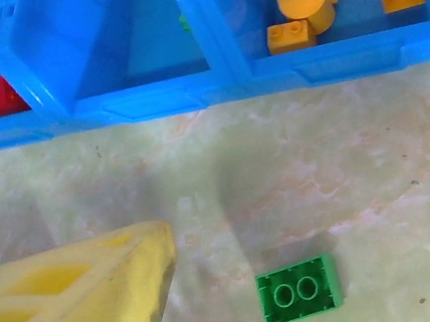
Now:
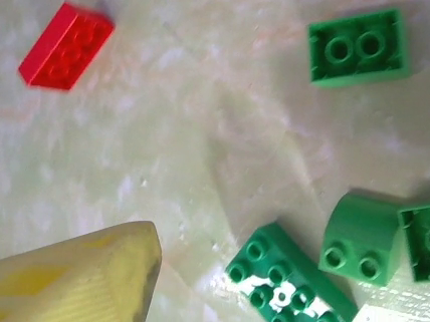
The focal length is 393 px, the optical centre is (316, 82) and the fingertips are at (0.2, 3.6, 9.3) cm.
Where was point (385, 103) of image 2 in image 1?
out of view
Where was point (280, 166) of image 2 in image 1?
out of view
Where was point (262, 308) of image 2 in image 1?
out of view
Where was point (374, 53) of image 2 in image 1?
[312, 295]
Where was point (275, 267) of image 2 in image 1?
out of view
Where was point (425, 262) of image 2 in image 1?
out of view
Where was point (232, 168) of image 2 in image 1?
out of view
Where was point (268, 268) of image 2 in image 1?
out of view
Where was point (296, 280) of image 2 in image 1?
out of view
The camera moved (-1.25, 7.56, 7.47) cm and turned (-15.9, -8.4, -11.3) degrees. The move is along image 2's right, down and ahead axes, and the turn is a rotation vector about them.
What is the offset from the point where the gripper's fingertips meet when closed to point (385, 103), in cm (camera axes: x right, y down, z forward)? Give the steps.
In image 1: out of view, so can't triangulate
Depth by eye ≈ 20.7 cm
Right of the camera = (x - centre x) * depth / focal length = (385 - 316) * 20.7 / 393 = 3.6 cm
Down from the camera = (y - centre y) * depth / focal length = (103 - 82) * 20.7 / 393 = 1.1 cm
From the fingertips = (right, down, depth) - fingertips = (3.6, 1.1, 20.7) - (0.2, 3.6, 9.3) = (3.4, -2.5, 11.4) cm
Between the fingers? no
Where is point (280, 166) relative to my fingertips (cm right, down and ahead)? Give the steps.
In image 1: out of view, so can't triangulate
Depth by eye ≈ 22.4 cm
Right of the camera = (x - centre x) * depth / focal length = (280 - 316) * 22.4 / 393 = -2.1 cm
Down from the camera = (y - centre y) * depth / focal length = (166 - 82) * 22.4 / 393 = 4.8 cm
From the fingertips = (right, down, depth) - fingertips = (-2.1, 4.8, 22.4) - (0.2, 3.6, 9.3) = (-2.3, 1.2, 13.1) cm
Between the fingers? no
